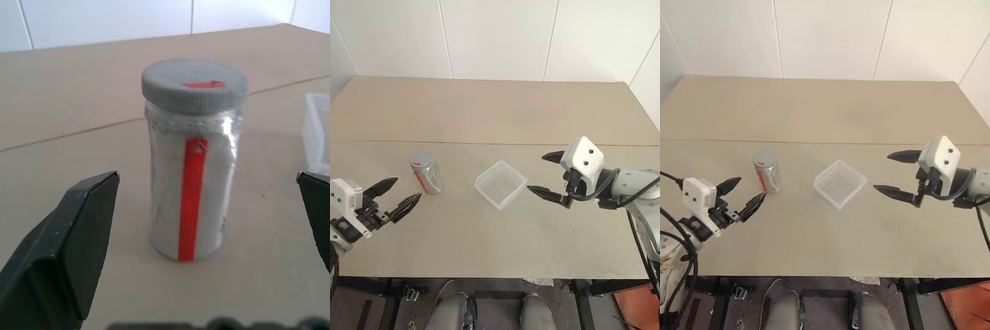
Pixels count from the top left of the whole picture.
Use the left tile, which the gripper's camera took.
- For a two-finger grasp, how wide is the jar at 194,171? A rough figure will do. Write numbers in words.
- forty-eight millimetres
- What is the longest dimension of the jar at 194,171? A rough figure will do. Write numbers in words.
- one hundred twenty-two millimetres
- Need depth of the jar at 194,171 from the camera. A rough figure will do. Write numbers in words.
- one hundred forty-four millimetres
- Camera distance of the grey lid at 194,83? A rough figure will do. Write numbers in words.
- one hundred twenty-seven millimetres
